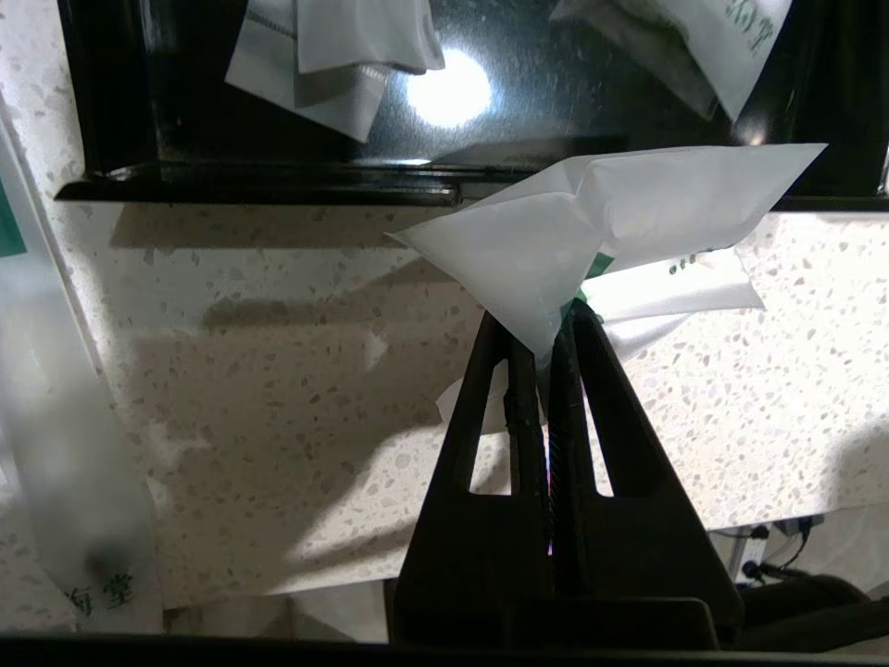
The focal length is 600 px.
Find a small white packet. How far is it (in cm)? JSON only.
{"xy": [353, 31], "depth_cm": 14.4}
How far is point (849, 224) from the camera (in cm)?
22.7
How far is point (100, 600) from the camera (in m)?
0.177
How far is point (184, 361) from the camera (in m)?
0.186
